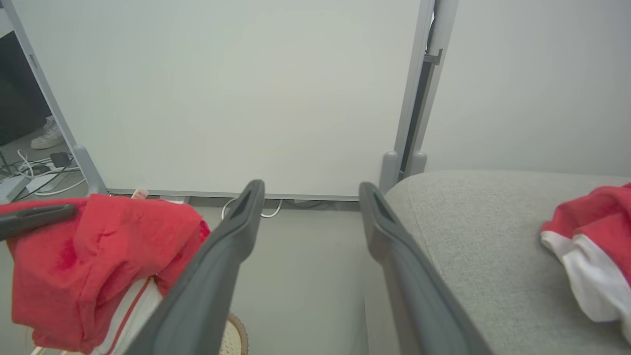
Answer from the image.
[request] How far does the surface at column 506, row 166 sit from the surface at column 197, row 165?
[reply] That's roughly 90.7 cm.
[request] Which of these two is further from the camera: the surface at column 539, row 73, the surface at column 506, row 166?
[reply] My answer is the surface at column 506, row 166.
[request] how far the surface at column 566, row 296 from the surface at column 539, row 73
[reply] I'd say 58.5 cm.
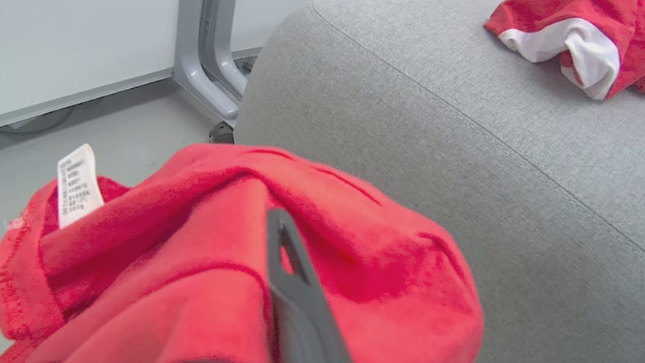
[request] How far does the surface at column 582, row 12 sit from the surface at column 130, row 46?
[reply] That's roughly 57.8 cm.
[request] Which of these two is further from the camera: the surface at column 228, row 227, the surface at column 307, row 144?
[reply] My answer is the surface at column 307, row 144.
[request] how far the surface at column 307, row 144 from the surface at column 414, row 280
[reply] I'd say 34.9 cm.
